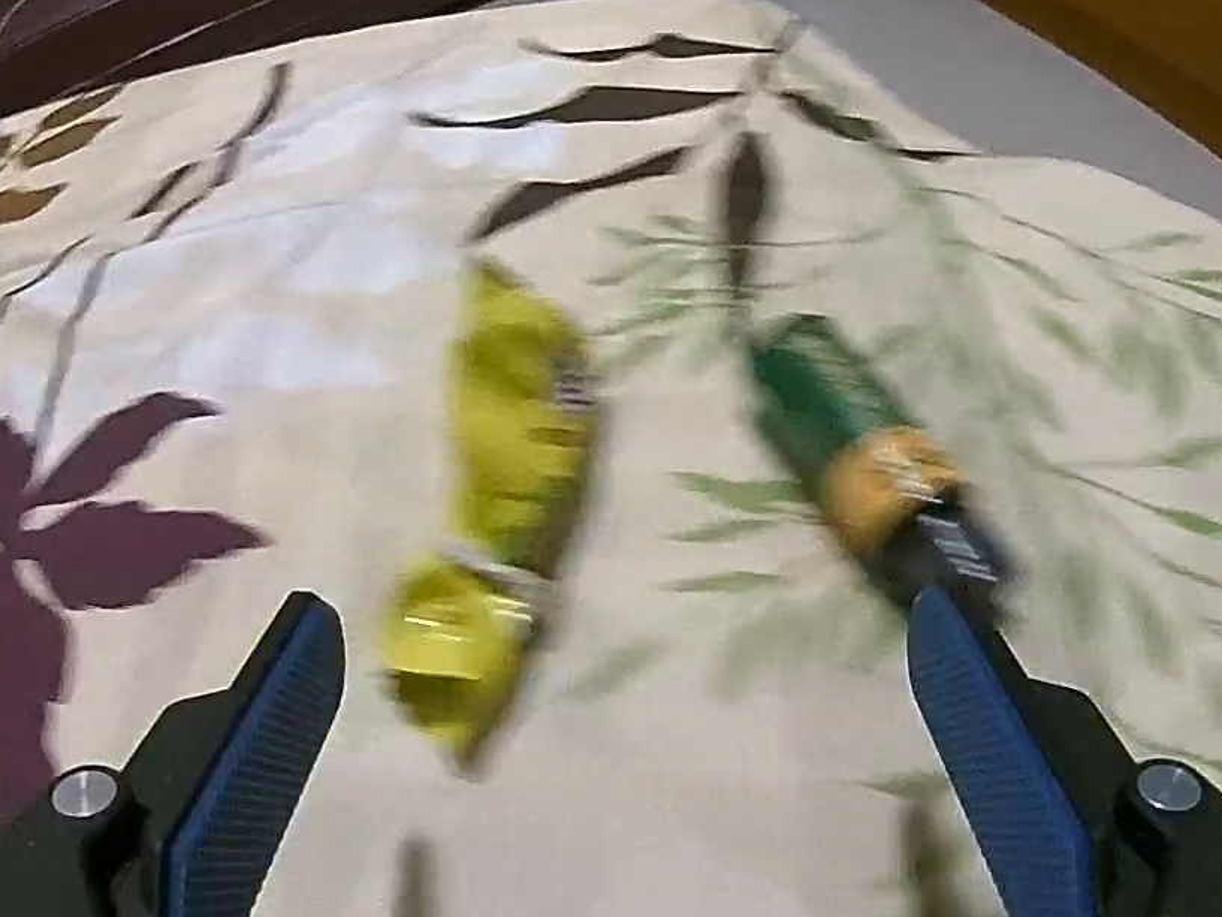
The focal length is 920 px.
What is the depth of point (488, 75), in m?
0.361
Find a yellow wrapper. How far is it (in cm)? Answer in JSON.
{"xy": [464, 617], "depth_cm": 15.3}
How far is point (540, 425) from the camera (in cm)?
17.6
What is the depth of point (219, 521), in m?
0.186
